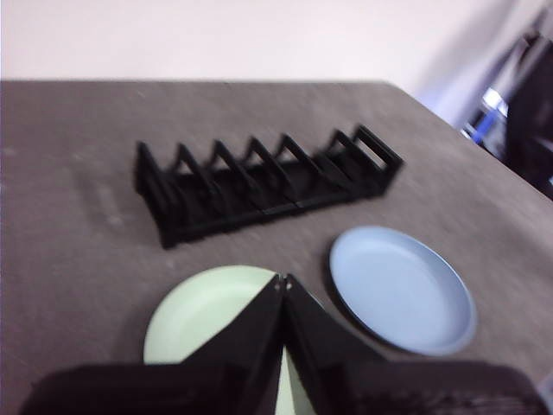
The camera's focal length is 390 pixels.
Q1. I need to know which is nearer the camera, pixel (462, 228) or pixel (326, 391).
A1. pixel (326, 391)

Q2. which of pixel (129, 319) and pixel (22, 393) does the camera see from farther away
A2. pixel (129, 319)

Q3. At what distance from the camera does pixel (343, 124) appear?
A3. 86.7 centimetres

